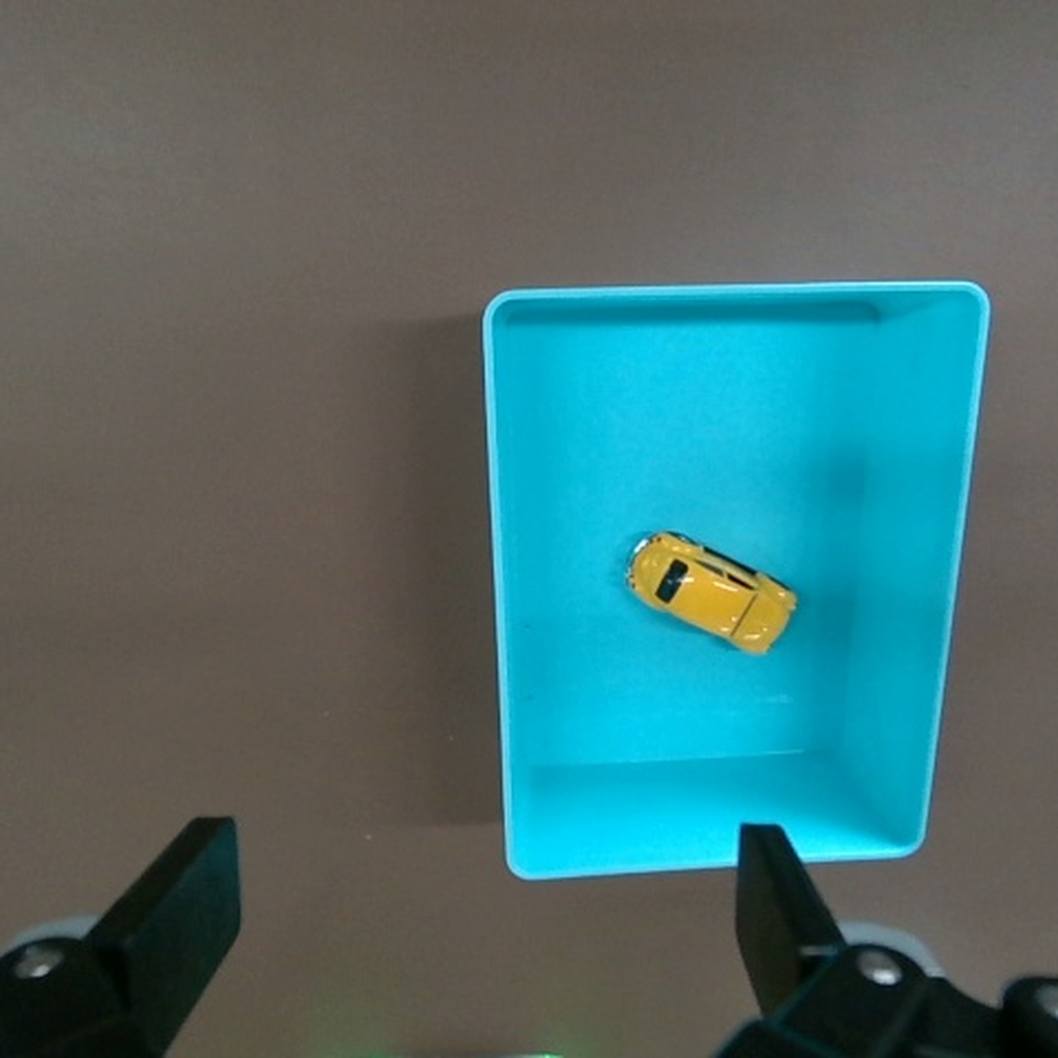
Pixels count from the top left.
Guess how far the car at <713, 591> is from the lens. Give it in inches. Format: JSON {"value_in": 20.2}
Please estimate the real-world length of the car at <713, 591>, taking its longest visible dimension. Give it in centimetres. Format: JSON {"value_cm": 10.7}
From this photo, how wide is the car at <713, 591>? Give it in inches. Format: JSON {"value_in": 1.8}
